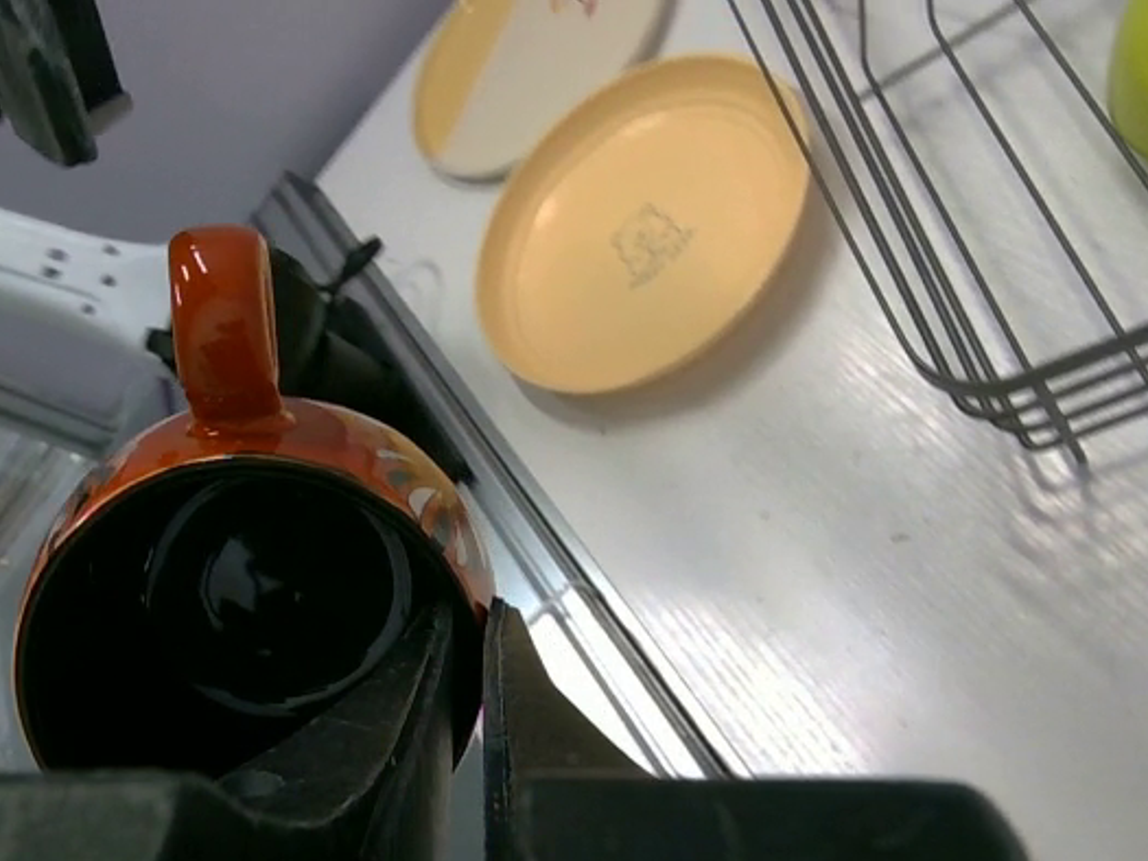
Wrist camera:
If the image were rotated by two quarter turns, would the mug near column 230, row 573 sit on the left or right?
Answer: right
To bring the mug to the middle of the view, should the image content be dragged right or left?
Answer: right
